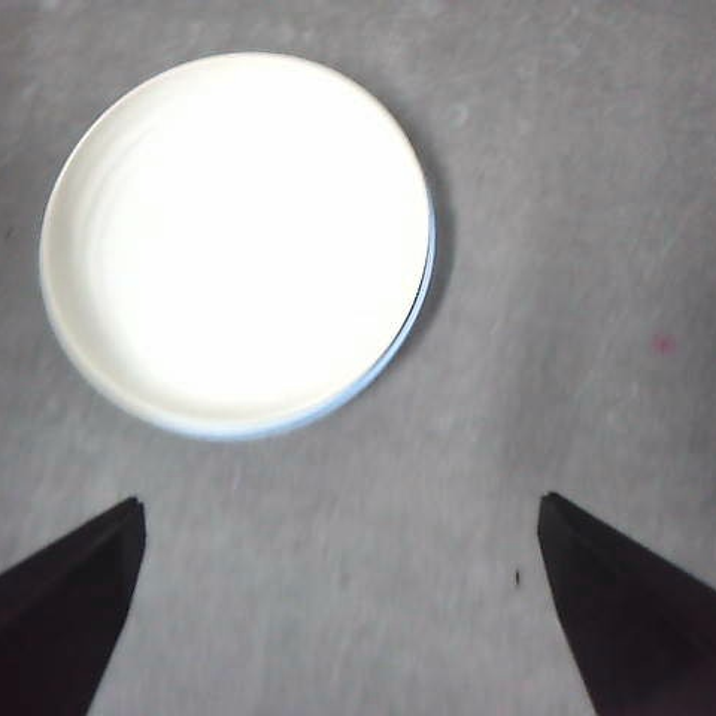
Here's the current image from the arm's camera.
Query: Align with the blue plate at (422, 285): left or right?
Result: right
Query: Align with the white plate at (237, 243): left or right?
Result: left
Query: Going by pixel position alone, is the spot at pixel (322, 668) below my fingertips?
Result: yes
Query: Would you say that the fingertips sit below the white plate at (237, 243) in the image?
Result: yes
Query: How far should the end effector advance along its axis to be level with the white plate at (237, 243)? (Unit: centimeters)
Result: 27.2 centimeters
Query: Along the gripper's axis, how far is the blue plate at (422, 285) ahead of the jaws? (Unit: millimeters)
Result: 221 millimeters
